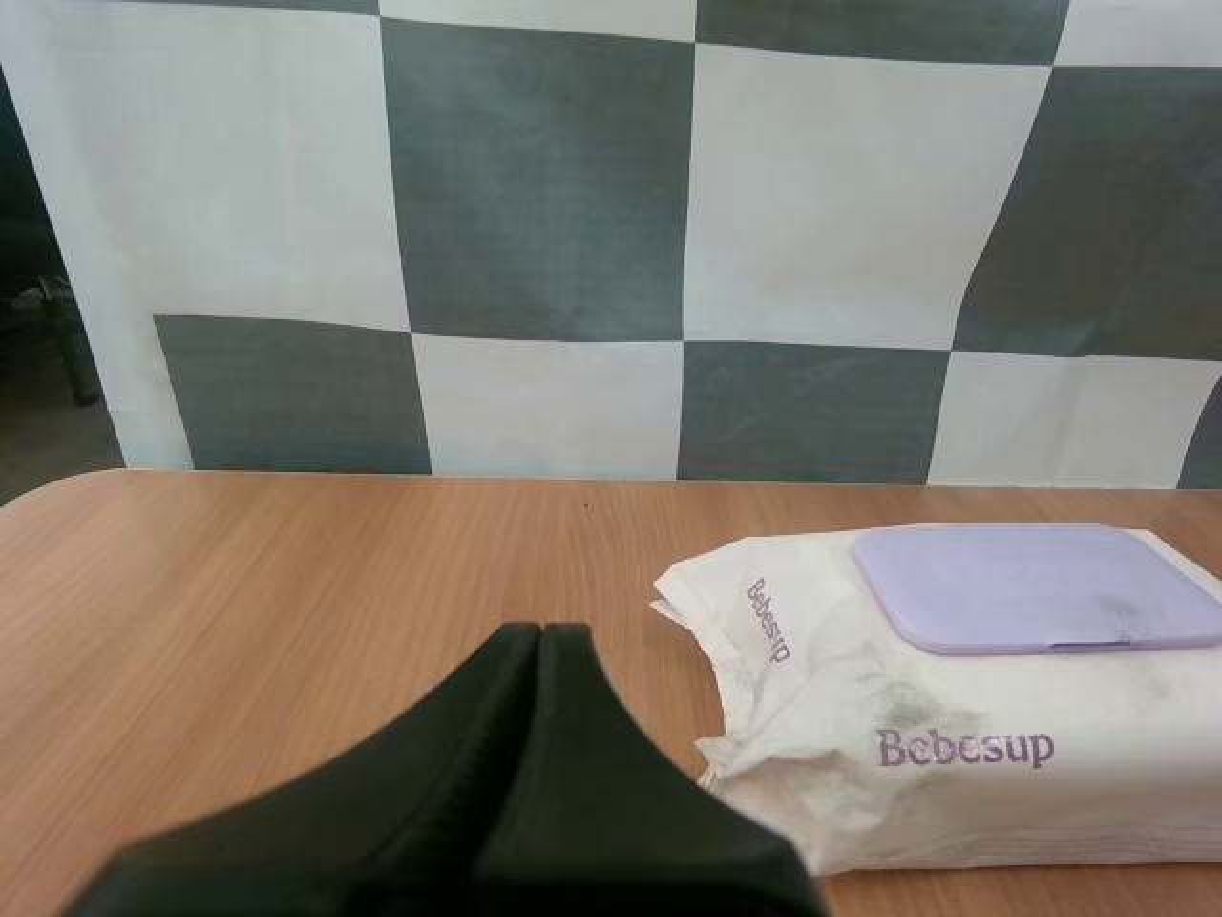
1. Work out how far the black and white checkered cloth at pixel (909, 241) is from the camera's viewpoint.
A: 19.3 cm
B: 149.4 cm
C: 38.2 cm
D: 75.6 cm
C
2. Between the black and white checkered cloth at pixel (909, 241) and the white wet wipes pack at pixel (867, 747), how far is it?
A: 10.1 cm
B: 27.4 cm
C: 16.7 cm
B
